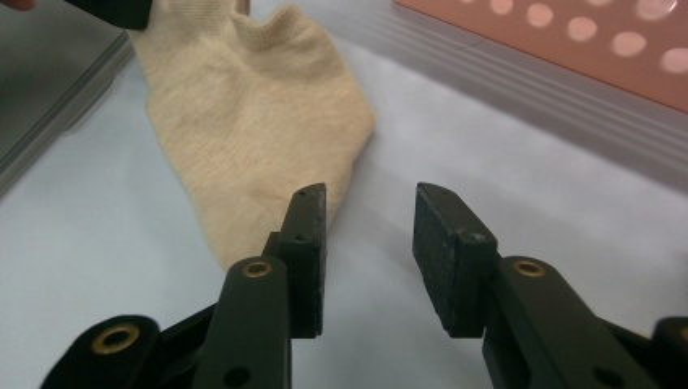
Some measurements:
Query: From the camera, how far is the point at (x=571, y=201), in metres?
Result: 0.126
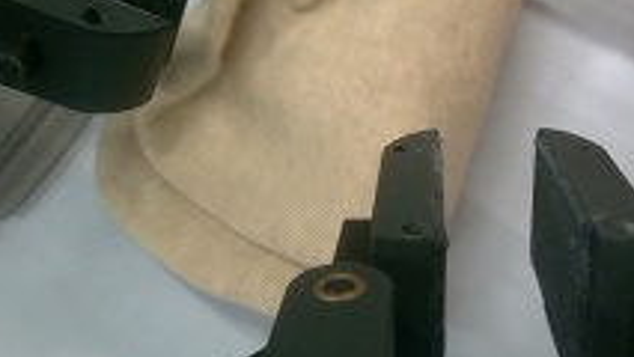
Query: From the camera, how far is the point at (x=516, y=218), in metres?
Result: 0.137
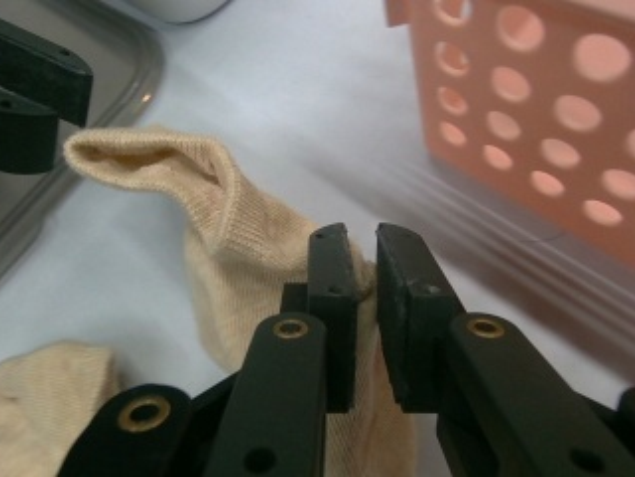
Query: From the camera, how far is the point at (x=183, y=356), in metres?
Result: 0.148
